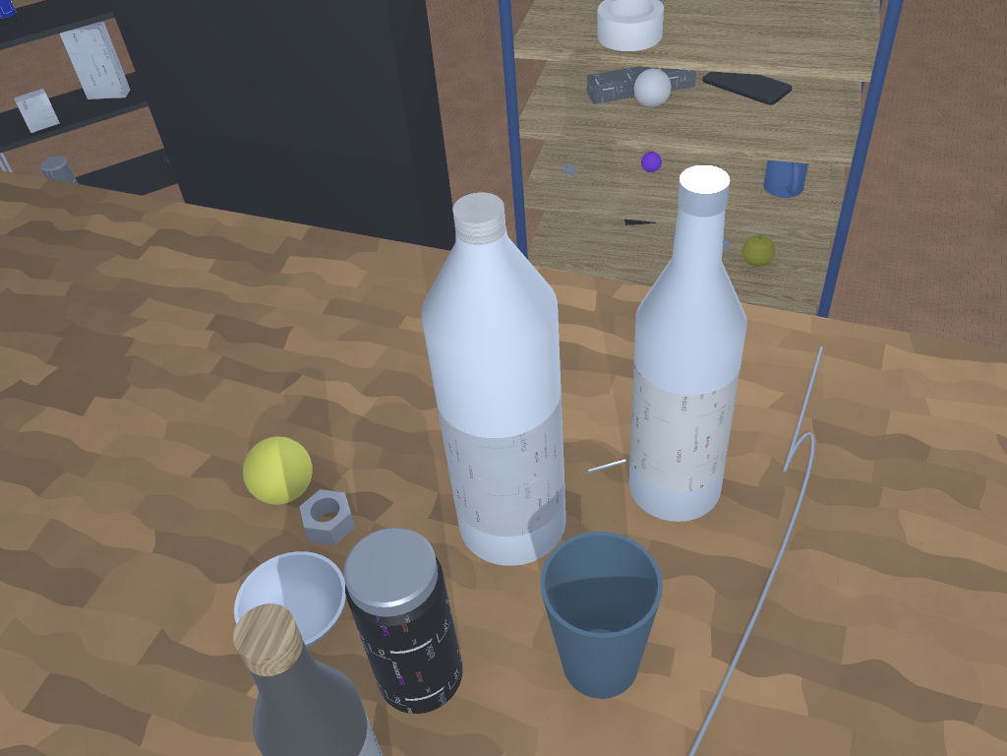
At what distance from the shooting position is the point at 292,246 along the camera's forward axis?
1.05 m

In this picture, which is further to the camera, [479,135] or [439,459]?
[479,135]

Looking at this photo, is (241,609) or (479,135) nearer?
(241,609)

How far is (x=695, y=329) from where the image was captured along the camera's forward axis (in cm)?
61.9

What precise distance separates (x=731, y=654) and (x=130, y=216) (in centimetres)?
84.2

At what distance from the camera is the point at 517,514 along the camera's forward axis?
0.69 metres

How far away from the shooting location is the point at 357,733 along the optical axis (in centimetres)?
52.0

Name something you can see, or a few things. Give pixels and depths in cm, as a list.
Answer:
- nut (323, 507): 78.4 cm

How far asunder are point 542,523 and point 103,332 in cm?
53.5

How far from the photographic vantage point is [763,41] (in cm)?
155.1

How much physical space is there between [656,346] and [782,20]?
1.19 metres

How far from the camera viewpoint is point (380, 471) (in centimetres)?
81.8

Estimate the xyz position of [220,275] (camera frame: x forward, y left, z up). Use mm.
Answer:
(1024, 307, 112)

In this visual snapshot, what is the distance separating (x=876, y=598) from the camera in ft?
2.30

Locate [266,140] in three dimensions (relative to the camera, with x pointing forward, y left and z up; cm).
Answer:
(198.2, 49.8, 50.0)

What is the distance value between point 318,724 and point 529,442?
0.23 meters

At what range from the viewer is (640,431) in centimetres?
71.0

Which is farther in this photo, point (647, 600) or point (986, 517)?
point (986, 517)
